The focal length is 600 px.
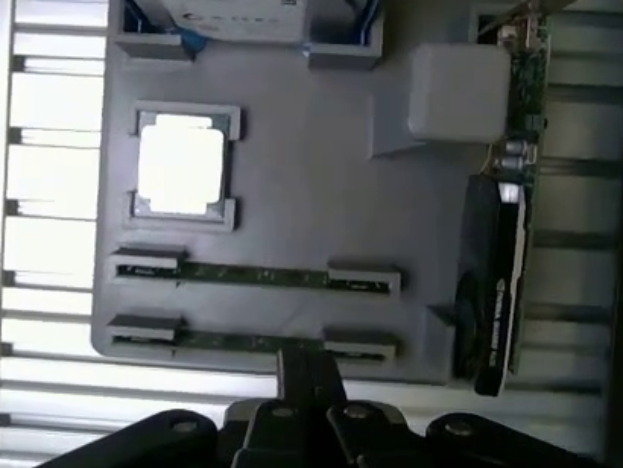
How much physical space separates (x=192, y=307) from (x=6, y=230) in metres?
0.113

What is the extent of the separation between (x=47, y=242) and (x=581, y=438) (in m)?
0.314

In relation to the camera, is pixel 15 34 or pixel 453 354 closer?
pixel 453 354

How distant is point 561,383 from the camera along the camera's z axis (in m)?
0.344

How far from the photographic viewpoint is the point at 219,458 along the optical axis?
0.104 m

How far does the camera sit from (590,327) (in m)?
0.341

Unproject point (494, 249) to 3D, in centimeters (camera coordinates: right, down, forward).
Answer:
(7.4, 0.6, 25.0)

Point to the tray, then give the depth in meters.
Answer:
(307, 207), 0.315 meters

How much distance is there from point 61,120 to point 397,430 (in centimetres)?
27.3

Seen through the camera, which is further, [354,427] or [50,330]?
[50,330]

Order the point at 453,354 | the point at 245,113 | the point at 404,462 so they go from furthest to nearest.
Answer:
the point at 245,113, the point at 453,354, the point at 404,462

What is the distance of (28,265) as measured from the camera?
32.2 cm

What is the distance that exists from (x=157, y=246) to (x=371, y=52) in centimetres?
14.7

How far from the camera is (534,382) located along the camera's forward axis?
1.126 ft

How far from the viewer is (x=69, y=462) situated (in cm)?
9.0

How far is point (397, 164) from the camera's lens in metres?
0.316

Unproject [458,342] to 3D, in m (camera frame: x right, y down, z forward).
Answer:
(0.068, 0.050, 0.288)

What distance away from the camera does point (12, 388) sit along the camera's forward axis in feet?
1.081
